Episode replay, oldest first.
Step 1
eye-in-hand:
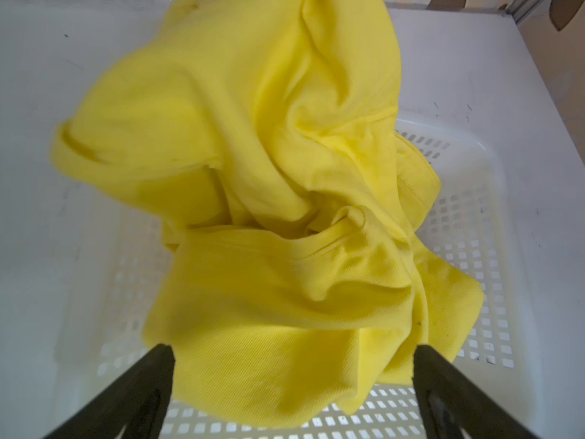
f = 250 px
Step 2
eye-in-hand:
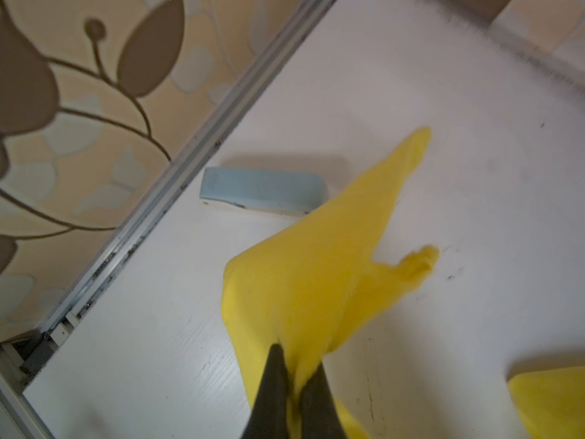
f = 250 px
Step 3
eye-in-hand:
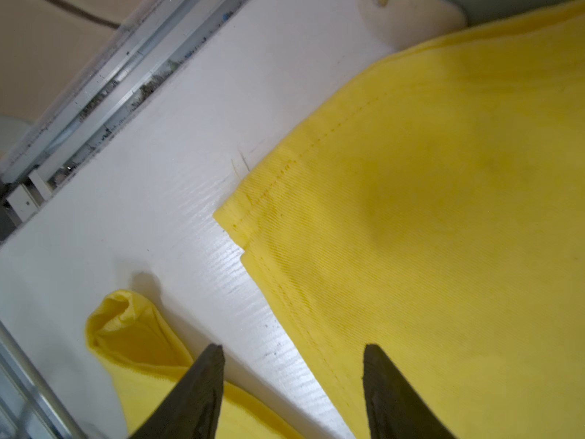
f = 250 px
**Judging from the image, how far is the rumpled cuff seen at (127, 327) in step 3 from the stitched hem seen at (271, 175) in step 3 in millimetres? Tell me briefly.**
They're about 123 mm apart.

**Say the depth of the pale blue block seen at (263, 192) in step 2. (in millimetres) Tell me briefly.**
Close to 251 mm.

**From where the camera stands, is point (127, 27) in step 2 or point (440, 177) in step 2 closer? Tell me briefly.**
Point (127, 27) in step 2, by the look of it.

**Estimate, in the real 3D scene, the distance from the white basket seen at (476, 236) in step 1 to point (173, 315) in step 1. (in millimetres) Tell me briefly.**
My estimate is 294 mm.

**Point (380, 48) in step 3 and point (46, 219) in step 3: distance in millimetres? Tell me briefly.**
About 226 mm, straight-line.

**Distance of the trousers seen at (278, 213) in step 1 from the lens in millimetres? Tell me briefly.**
Roughly 189 mm.

